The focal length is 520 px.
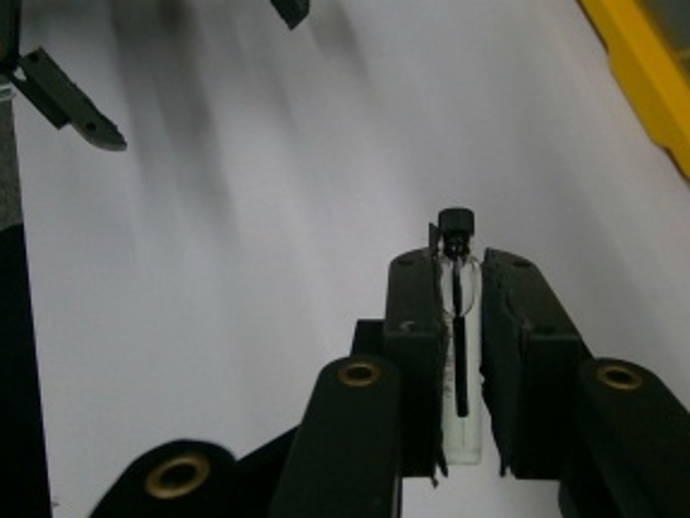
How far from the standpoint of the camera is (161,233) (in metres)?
0.253

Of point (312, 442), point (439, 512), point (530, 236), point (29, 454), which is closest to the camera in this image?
point (312, 442)

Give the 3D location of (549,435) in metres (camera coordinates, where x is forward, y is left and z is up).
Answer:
(0.071, -0.029, -0.025)

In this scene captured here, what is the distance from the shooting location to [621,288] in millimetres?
217

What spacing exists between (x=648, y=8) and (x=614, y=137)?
2.50 inches

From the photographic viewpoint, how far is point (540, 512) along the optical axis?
7.53 inches

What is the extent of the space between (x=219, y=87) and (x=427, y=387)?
0.804 ft

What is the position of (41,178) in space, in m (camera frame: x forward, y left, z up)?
(0.269, 0.145, 0.039)

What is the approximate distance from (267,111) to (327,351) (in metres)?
0.128

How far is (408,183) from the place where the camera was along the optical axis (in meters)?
0.247

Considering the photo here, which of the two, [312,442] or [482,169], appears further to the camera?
[482,169]

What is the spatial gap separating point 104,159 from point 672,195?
27.5cm

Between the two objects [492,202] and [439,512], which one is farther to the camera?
[492,202]

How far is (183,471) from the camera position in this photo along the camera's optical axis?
0.058 metres

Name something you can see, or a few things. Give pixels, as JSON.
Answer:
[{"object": "small clear vial", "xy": [463, 360]}]

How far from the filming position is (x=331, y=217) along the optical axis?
24.5 cm

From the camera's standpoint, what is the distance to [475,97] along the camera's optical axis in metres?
0.260

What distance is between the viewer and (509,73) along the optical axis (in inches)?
10.34
